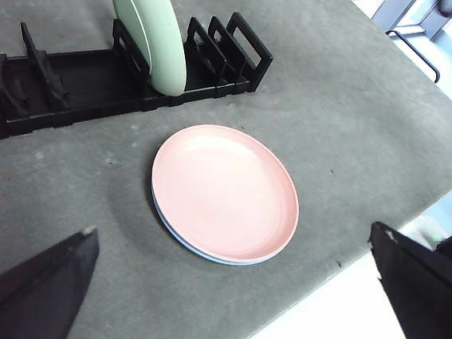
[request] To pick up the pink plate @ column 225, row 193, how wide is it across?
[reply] Around 20 centimetres, I'd say.
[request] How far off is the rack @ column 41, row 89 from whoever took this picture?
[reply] Approximately 48 centimetres.
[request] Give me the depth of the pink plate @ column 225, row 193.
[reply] Estimated at 49 centimetres.
